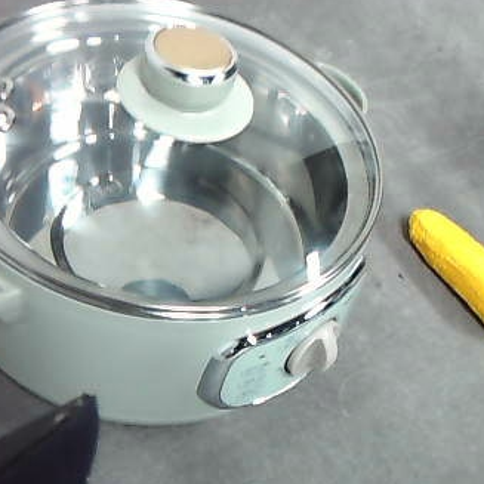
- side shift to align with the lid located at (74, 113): Left: 6.1 inches.
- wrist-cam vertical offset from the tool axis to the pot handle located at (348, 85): Up: 1.3 inches.
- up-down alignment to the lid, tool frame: Up: 0.8 inches.
